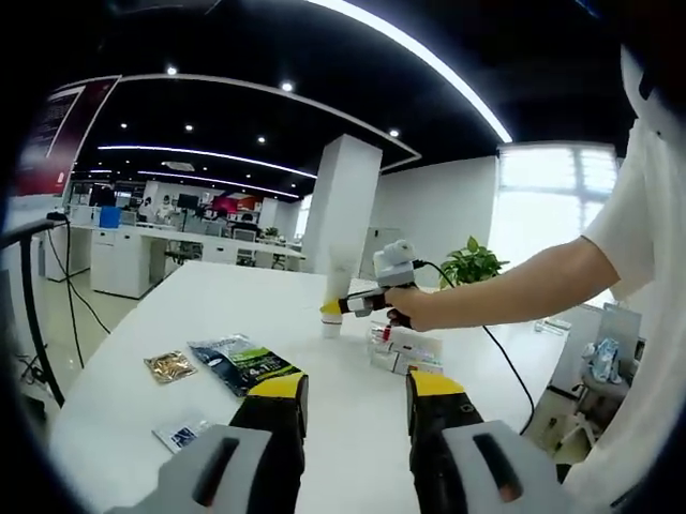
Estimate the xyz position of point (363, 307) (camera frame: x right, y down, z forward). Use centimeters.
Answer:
(1.9, 6.3, 37.5)

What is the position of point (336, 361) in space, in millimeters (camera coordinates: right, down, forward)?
(-27, 148, 346)

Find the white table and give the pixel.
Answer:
[129,407]

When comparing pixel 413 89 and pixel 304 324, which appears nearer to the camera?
pixel 304 324

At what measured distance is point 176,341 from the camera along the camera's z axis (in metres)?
0.254

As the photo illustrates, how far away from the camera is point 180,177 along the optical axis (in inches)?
170.92

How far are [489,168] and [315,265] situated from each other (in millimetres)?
2640

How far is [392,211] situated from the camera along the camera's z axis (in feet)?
12.397

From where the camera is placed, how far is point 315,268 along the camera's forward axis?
9.641 feet

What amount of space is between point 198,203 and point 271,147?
2203 mm

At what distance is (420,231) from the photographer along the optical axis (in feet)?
10.547

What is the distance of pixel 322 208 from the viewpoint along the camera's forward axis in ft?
9.842

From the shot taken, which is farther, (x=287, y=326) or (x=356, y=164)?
(x=356, y=164)

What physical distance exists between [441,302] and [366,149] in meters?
3.218

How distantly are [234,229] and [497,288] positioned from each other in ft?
13.510

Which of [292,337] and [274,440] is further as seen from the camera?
[292,337]

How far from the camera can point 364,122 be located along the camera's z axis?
8.290 feet

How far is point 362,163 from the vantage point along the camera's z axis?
2988 millimetres
